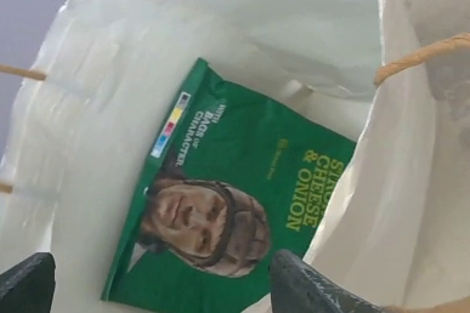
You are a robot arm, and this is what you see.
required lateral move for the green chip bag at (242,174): Right
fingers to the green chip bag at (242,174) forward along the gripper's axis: 19.0 centimeters
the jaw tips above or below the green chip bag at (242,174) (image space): Below
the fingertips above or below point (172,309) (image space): Above
